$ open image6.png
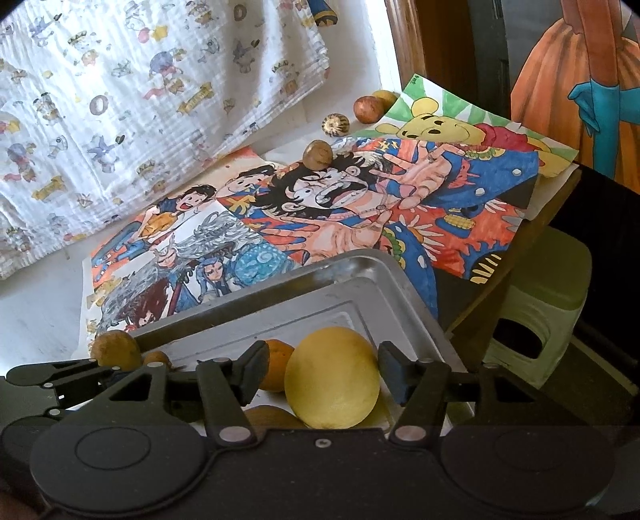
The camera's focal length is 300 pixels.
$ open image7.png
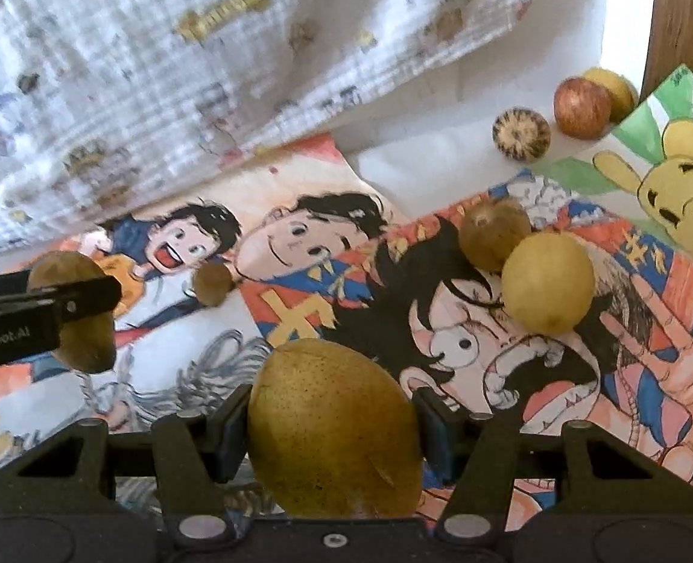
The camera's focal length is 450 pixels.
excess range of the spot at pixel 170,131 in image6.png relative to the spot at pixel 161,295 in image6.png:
4.6 in
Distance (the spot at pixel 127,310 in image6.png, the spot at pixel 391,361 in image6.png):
12.1 in
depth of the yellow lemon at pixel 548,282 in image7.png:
8.8 in
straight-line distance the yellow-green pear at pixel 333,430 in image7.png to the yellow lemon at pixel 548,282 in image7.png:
6.6 in
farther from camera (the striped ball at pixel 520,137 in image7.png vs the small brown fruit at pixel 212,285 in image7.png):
the striped ball
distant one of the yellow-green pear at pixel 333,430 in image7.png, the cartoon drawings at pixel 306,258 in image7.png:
the cartoon drawings
